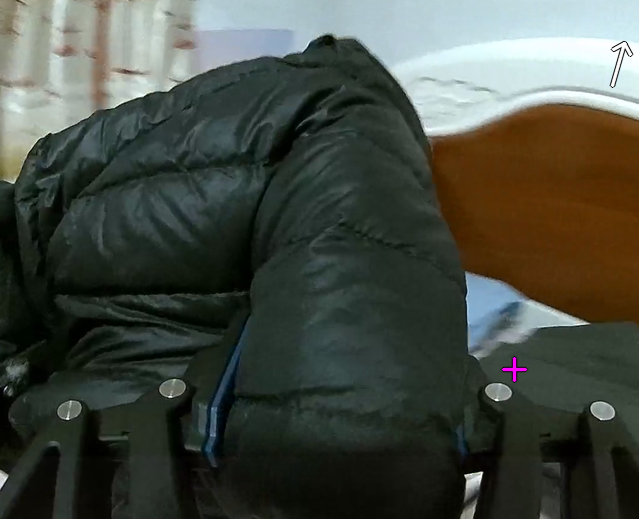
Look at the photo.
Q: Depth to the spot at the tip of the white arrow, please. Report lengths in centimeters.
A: Approximately 33.4 cm
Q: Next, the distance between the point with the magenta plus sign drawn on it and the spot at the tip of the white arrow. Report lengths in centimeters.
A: Approximately 51.0 cm
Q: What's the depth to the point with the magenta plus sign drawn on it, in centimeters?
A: Approximately 41.1 cm
